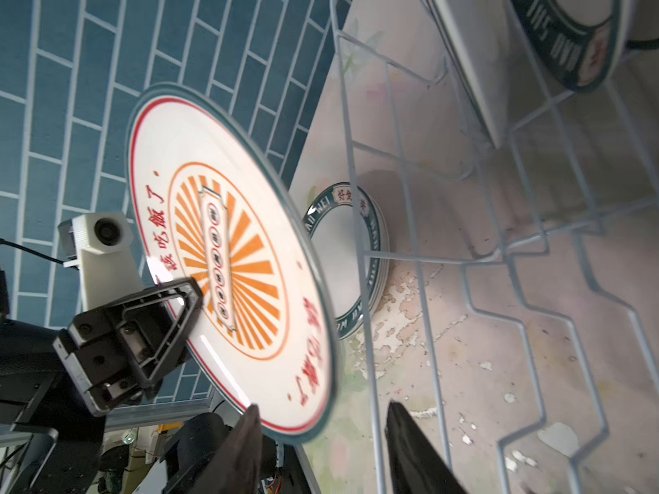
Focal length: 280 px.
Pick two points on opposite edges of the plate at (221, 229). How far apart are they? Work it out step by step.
Physical size ≈ 16.1 cm
Edge pixels: (147, 91), (318, 431)
Size in pixels = √((318 - 147)² + (431 - 91)²) = 381 px
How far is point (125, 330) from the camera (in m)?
0.20
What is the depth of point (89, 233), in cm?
20.5
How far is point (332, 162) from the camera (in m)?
0.43
